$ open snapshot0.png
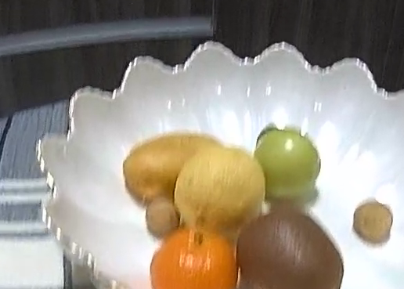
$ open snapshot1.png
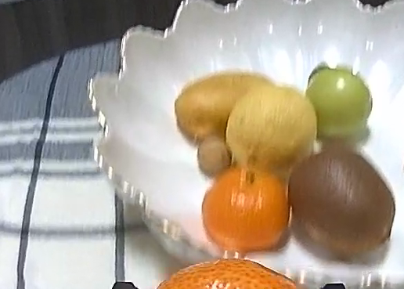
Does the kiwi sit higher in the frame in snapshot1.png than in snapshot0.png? Yes
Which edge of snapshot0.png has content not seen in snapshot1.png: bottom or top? Top
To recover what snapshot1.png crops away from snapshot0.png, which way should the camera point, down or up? Up
